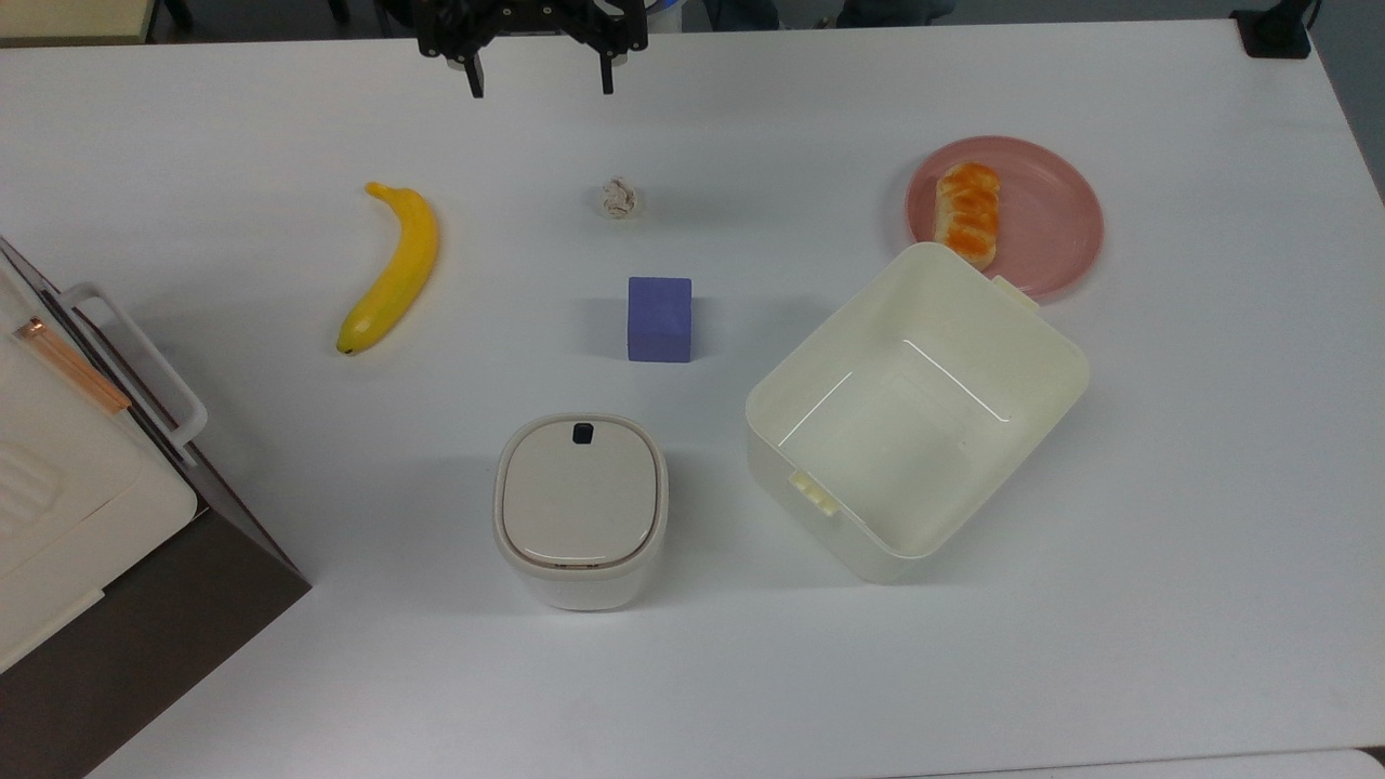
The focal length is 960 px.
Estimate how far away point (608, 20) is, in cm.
65.6
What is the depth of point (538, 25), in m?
0.630
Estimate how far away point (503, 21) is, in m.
0.614
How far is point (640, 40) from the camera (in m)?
0.647
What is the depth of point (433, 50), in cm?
64.3
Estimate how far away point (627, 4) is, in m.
0.617
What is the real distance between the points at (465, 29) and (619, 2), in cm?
11.5
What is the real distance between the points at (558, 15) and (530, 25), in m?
0.027
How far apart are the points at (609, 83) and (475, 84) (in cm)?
9.4
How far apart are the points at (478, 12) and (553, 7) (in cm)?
5.0
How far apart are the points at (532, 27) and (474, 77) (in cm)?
6.4
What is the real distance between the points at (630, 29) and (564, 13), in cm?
4.6
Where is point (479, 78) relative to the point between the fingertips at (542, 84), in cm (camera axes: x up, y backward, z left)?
0.2, 0.8, 4.4
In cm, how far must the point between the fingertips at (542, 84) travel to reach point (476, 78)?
4.8
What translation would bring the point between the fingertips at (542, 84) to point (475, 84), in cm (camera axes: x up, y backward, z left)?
-0.6, 2.0, 4.4
